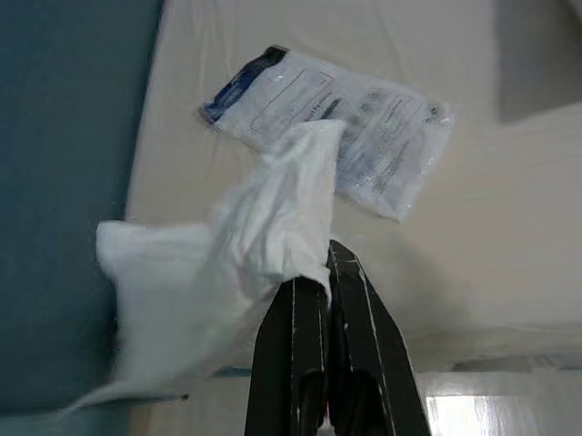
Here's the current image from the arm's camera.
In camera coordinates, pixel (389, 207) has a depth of 16.5 inches.
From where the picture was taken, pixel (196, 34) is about 24.8 inches away.
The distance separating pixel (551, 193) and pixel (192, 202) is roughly 16.2 inches.
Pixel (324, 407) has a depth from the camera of 2.7 inches.
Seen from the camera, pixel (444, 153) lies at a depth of 17.2 inches.
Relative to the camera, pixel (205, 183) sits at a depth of 19.1 inches.
